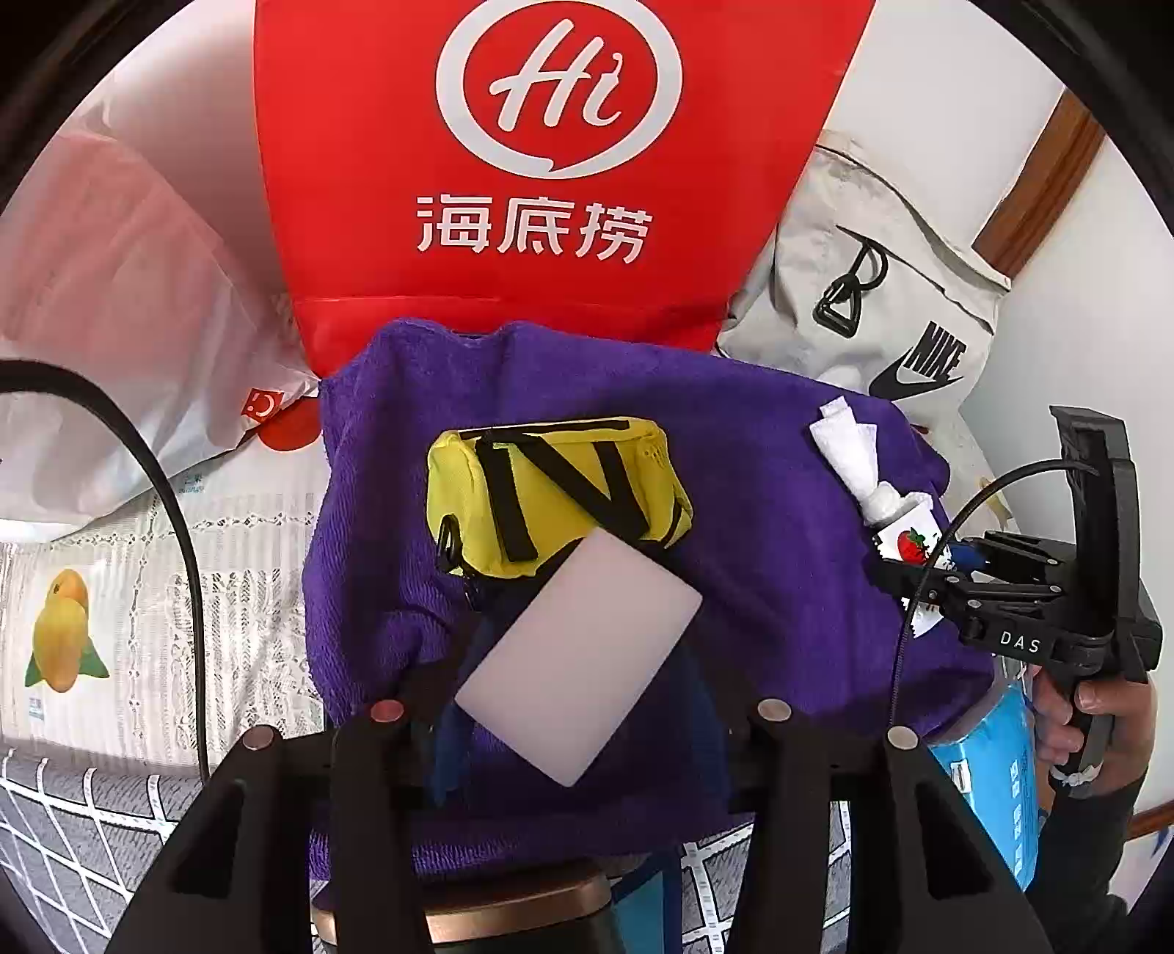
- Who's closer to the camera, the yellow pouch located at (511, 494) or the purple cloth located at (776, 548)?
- the yellow pouch
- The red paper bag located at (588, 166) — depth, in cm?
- 13.5 cm
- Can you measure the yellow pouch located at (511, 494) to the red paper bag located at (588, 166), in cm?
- 13.3 cm
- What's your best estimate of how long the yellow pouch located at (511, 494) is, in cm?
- 10.4 cm
